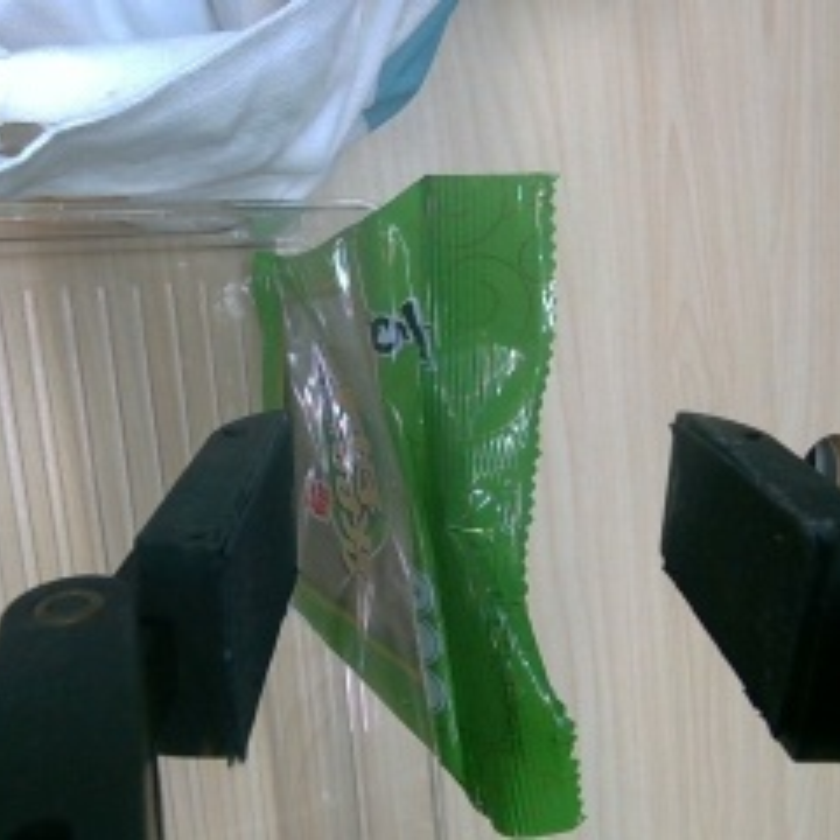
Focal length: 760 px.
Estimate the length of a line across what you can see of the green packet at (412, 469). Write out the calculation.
Physical size: about 10.2 cm
Edge pixels: (400, 196), (425, 738)
Size in pixels = sqrt((425 - 400)^2 + (738 - 196)^2) = 543 px
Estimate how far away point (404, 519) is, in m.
0.142
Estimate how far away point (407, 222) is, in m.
0.126
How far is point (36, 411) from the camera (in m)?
0.235
